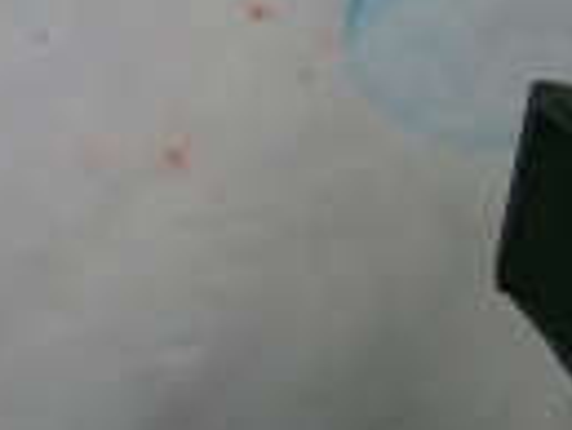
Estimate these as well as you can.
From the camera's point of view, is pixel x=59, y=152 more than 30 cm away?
nope
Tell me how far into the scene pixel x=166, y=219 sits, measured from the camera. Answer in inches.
5.5
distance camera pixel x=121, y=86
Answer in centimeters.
15.4
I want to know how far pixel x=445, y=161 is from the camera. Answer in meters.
0.140
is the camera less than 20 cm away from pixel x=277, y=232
yep
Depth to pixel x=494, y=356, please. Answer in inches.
5.0
